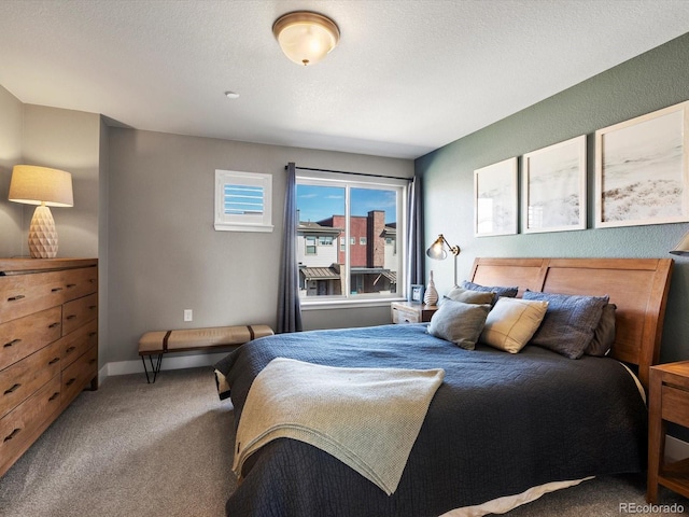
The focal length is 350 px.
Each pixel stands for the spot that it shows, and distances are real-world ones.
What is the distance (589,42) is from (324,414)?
2564 mm

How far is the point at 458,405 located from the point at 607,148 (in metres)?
2.12

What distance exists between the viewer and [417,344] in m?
2.38

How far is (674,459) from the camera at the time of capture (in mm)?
2033

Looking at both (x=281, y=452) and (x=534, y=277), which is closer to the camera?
(x=281, y=452)

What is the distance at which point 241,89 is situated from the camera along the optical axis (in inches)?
106

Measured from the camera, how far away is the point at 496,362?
6.51 feet

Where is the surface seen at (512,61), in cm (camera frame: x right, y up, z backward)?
(112, 130, -230)

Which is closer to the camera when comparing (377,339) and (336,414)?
(336,414)

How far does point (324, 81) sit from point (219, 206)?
1.89 m

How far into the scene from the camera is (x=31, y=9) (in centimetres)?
182

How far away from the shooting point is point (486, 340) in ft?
7.82

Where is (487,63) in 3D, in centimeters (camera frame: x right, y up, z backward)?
(95, 130, -232)

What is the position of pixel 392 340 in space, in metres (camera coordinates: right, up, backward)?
(0.34, -0.58, -2.46)

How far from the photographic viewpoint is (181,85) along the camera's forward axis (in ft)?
8.59

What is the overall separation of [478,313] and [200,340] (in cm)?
250

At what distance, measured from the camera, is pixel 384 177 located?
4.50 m

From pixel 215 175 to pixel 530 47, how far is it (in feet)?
10.0

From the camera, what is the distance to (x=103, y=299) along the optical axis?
3.38m

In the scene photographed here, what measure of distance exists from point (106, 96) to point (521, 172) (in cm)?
355

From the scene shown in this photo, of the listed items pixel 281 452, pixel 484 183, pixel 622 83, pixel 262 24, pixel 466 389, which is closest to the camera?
pixel 281 452

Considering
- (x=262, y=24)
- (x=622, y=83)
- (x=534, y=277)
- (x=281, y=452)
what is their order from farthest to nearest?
(x=534, y=277)
(x=622, y=83)
(x=262, y=24)
(x=281, y=452)

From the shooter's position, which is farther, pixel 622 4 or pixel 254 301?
pixel 254 301
